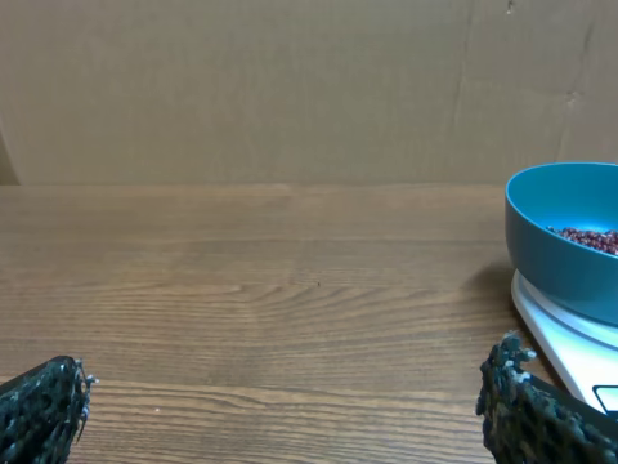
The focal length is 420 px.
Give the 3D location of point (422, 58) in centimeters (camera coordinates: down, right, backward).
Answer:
(-21.8, 14.2, -53.2)

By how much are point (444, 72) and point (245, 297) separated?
1.252 feet

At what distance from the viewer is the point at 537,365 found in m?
0.31

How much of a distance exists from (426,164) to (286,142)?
0.657ft

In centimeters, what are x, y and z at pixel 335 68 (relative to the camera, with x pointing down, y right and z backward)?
(-21.0, 3.3, -54.1)

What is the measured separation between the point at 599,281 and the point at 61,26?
2.101ft

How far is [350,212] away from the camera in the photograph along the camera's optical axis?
0.53 metres

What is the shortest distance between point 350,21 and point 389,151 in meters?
0.18

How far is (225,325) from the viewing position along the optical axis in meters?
0.35

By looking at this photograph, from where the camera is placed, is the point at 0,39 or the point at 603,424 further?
the point at 0,39

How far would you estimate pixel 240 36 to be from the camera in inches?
20.68

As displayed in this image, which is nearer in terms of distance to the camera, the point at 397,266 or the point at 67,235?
the point at 397,266

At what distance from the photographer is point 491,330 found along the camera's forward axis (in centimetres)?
34.3

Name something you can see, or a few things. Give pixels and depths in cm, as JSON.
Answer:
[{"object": "brown cardboard wall", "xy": [260, 89], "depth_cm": 55.7}]

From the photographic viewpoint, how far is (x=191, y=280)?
0.41 meters

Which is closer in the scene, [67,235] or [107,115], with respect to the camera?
[67,235]

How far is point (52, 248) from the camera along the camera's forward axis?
0.47 m

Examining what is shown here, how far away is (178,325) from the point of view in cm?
35.4
